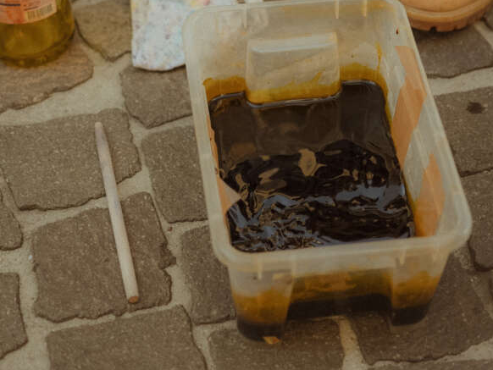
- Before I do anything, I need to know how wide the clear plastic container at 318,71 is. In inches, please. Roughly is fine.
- approx. 7 in
